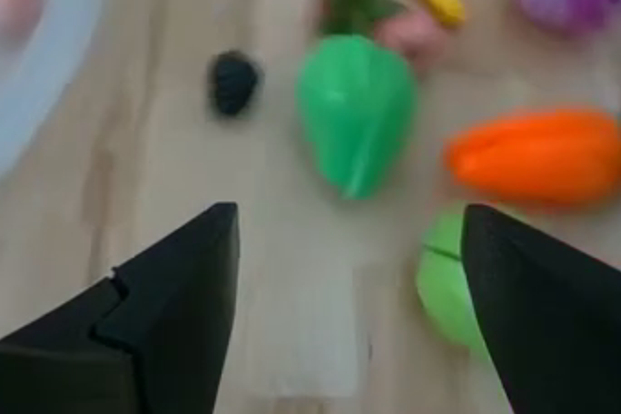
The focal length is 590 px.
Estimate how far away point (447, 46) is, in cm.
28.4
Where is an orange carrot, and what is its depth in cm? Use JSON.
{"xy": [558, 157], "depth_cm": 22.5}
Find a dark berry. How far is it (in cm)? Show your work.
Position in the image: (235, 82)
Edges: (235, 49), (235, 117)
Span in pixels = 117 - 49 = 68 px
Physical span ≈ 2.9 cm
Depth = focal length · physical span / span in pixels = 590 · 2.9 / 68 = 25.2 cm
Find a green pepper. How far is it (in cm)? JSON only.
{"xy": [356, 111], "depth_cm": 22.1}
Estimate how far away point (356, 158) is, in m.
0.226
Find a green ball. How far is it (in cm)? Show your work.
Position in the image: (451, 302)
Edges: (435, 223), (455, 344)
Span in pixels = √((455 - 435)² + (344 - 223)²) = 123 px
Physical span ≈ 4.4 cm
Depth = focal length · physical span / span in pixels = 590 · 4.4 / 123 = 21.1 cm
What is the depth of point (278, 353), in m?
0.217
